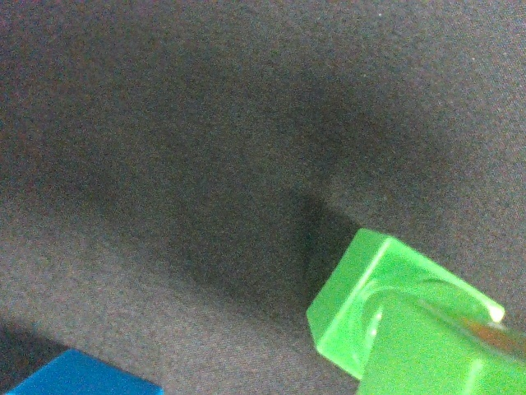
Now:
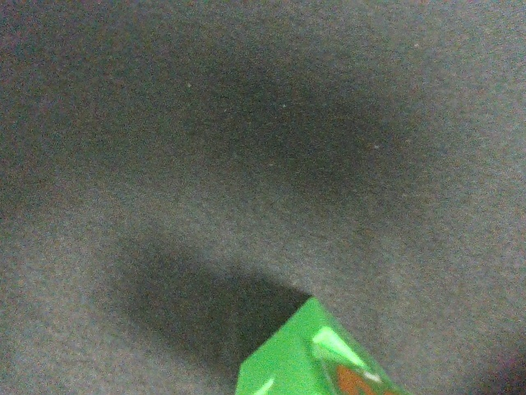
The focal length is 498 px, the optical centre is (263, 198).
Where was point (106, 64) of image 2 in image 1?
out of view
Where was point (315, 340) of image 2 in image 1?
moved
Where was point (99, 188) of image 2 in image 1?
[188, 96]
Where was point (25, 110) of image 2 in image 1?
[116, 16]
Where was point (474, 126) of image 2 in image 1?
out of view
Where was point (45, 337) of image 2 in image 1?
[131, 245]
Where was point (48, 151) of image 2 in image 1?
[138, 58]
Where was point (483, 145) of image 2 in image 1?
out of view
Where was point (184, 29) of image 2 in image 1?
out of view
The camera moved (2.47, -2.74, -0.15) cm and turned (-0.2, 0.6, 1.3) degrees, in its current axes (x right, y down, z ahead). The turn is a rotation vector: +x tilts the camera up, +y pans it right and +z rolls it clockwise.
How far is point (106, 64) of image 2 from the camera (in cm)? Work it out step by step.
Same point in image 1: out of view, so can't triangulate
Depth by eye ≈ 15.0 cm
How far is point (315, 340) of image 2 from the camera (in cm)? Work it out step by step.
Same point in image 1: it moved, so can't triangulate
Depth by eye ≈ 11.6 cm
